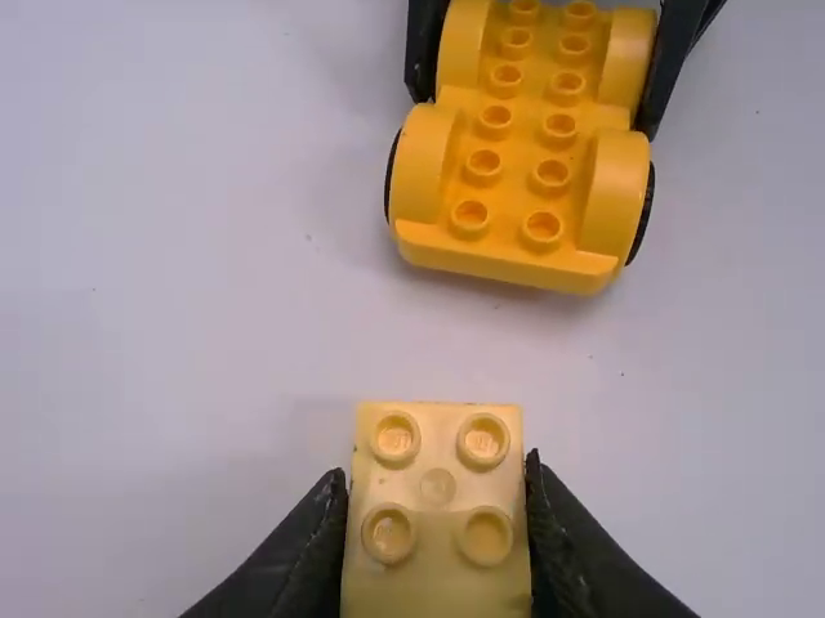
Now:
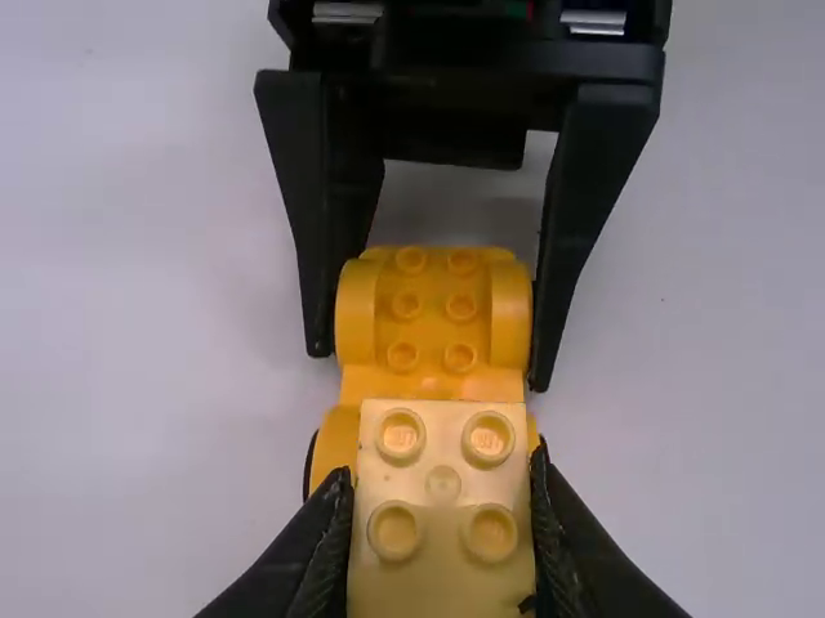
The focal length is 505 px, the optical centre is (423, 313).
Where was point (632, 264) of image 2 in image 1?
[738, 89]
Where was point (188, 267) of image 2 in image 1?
[281, 29]
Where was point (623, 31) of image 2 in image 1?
out of view
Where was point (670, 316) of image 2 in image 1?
[775, 136]
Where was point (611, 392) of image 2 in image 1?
[708, 188]
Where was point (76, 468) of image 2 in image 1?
[149, 172]
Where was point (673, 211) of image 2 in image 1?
[787, 52]
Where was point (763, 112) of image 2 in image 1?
out of view
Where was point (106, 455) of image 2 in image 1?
[180, 166]
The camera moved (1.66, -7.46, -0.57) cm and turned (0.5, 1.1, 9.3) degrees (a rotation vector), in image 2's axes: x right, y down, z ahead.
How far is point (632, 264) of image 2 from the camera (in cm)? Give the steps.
Match in image 1: (738, 89)
Lens distortion: small
With the camera's turn undone = (738, 89) rotated by (-0.5, -1.1, -9.3) degrees = (684, 50)
Disparity in y = 50 - 264 = -214 px
Pixels from centre = 50 - 313 = -263 px
Depth = (focal length * move down - pixels from centre * move ahead) / disparity = (505 * (-7.46) - (-263) * (-0.57)) / (-214) = (-3767.3 - 149.91) / (-214) = -3917.21 / (-214) = 18.3 cm
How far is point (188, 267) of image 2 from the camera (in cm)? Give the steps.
Match in image 1: (281, 29)
Lens distortion: small
With the camera's turn undone = (281, 29) rotated by (-0.5, -1.1, -9.3) degrees = (227, 60)
Disparity in y = 60 - 267 = -207 px
Pixels from centre = 60 - 313 = -253 px
Depth = (focal length * move down - pixels from centre * move ahead) / disparity = (505 * (-7.46) - (-253) * (-0.57)) / (-207) = (-3767.3 - 144.21) / (-207) = -3911.51 / (-207) = 18.9 cm
